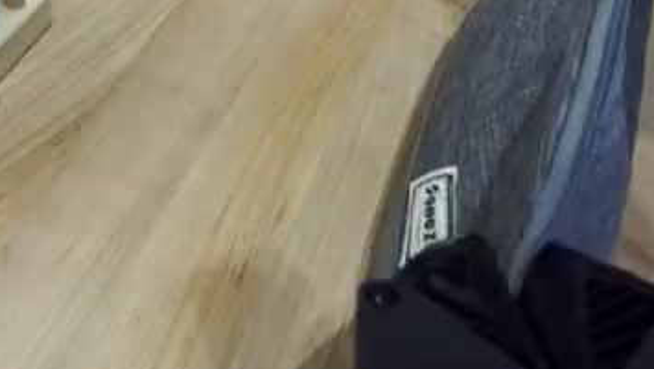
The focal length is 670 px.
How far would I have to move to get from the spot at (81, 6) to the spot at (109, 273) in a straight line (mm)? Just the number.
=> 133
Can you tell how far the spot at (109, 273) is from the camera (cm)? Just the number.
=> 23.3
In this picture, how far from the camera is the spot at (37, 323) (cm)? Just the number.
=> 21.7
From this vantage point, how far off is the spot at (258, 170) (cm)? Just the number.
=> 27.3
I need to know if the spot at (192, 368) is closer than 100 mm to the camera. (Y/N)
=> N
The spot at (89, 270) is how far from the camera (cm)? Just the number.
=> 23.2
